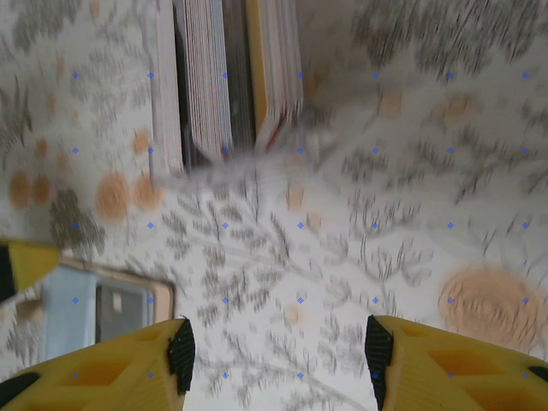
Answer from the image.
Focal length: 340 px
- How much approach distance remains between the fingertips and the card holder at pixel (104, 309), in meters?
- Approx. 0.126 metres
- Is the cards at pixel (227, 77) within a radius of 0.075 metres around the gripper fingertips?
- No
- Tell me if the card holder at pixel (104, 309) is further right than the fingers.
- No
